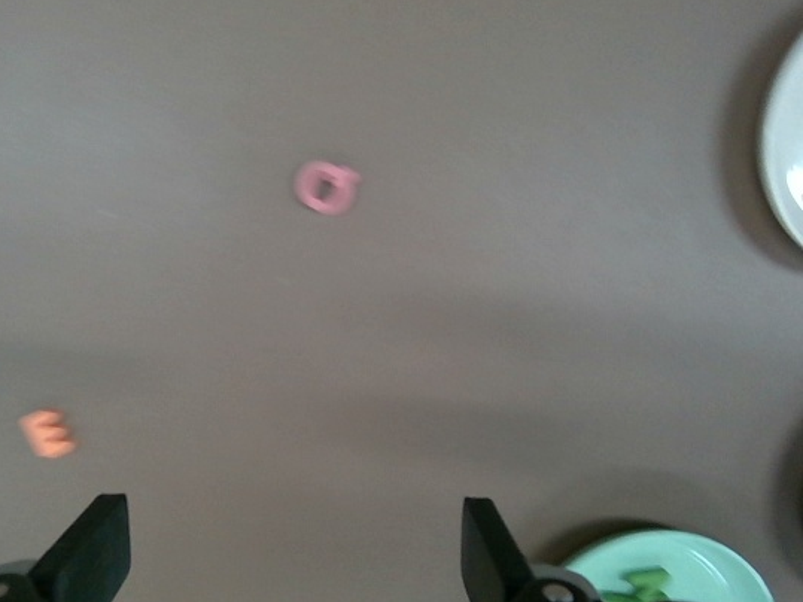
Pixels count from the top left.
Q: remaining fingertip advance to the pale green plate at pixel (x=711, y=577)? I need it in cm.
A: Approx. 26.8 centimeters.
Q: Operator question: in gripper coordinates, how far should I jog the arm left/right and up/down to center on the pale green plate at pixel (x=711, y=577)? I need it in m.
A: Go 0.306 meters right and 0.169 meters down.
